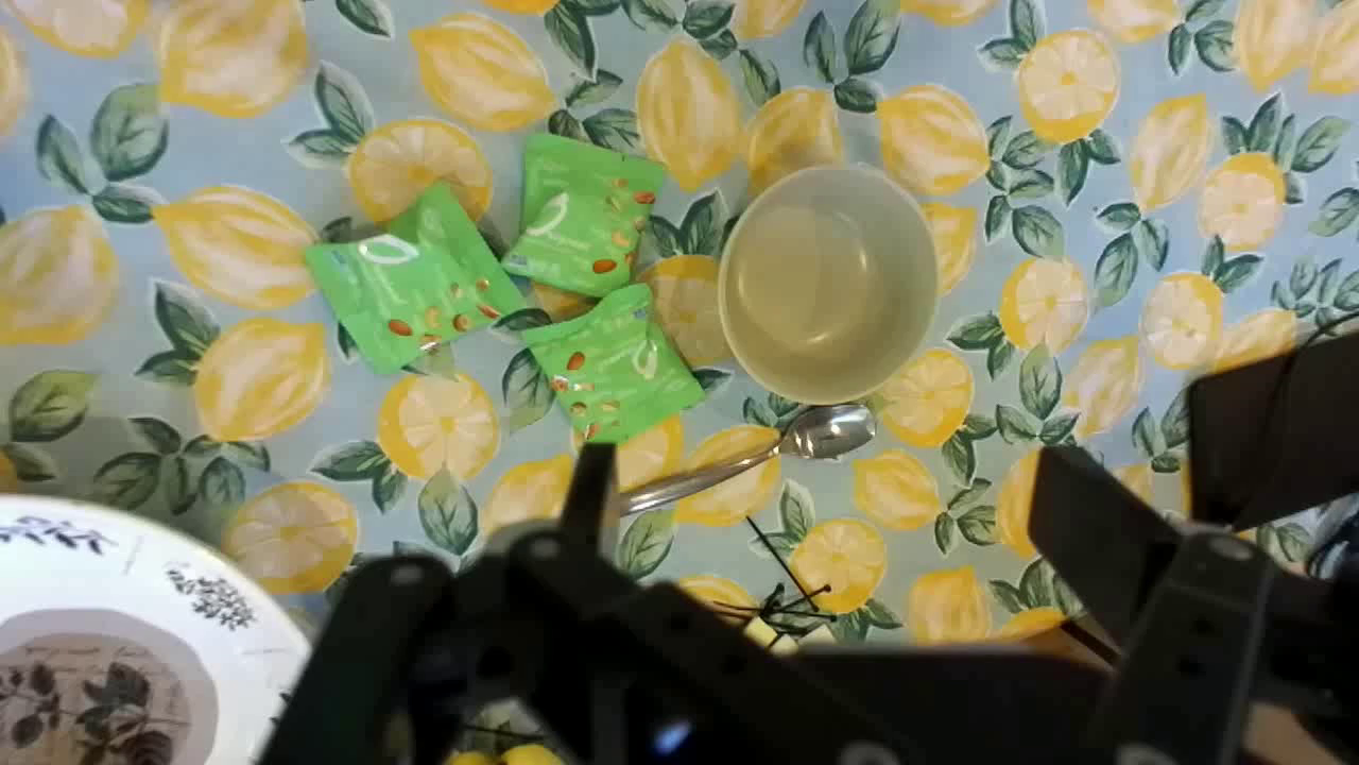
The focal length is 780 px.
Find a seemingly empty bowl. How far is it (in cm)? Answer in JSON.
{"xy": [828, 285], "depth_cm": 53.0}
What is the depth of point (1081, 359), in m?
0.597
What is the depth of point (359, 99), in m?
0.446
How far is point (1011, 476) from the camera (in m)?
0.607
